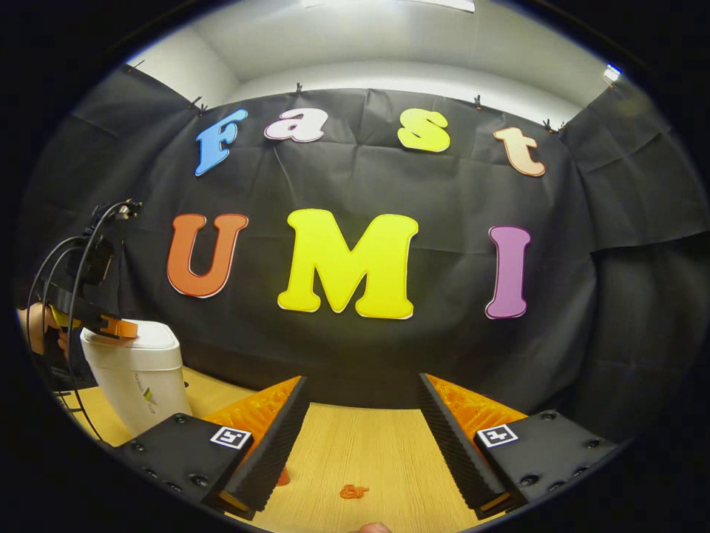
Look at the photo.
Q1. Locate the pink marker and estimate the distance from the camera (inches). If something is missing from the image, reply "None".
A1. None

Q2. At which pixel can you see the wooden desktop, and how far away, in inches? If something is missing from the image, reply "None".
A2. (x=363, y=451), 15 inches

